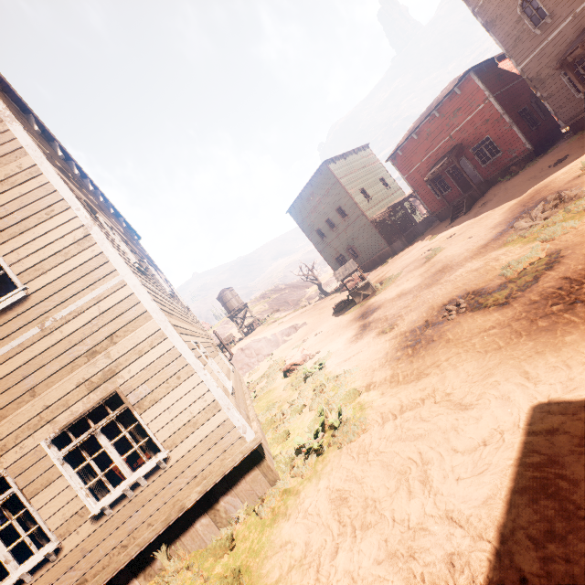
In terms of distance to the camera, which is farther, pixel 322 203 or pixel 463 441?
pixel 322 203

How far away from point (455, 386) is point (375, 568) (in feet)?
9.09

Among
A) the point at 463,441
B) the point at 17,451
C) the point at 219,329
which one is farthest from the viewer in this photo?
the point at 219,329

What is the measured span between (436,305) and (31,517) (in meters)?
9.81

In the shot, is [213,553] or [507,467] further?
[213,553]

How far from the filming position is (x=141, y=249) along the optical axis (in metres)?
14.1

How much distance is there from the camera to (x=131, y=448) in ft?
36.4

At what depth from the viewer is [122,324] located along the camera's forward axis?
216 inches

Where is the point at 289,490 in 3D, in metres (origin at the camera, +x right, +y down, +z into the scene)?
(-0.06, 3.54, 5.23)

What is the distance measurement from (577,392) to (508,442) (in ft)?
3.01

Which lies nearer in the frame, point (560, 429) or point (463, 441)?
point (560, 429)

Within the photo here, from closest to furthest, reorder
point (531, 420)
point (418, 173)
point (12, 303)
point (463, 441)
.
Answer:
point (531, 420) < point (463, 441) < point (12, 303) < point (418, 173)

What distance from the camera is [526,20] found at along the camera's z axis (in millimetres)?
14641

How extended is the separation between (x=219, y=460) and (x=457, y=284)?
25.9 feet

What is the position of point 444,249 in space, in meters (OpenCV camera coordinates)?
(7.27, -2.07, 13.97)

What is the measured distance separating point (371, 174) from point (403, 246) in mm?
9339

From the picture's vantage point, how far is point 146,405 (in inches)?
211

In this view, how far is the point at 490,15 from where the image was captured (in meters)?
15.7

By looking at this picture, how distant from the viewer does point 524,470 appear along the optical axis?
2830 mm

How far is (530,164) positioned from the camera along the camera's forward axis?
660 inches

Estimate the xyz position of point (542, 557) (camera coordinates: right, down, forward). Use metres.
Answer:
(1.90, 2.01, 2.22)

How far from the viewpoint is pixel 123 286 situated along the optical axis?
5.62 meters

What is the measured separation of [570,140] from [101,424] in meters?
21.9
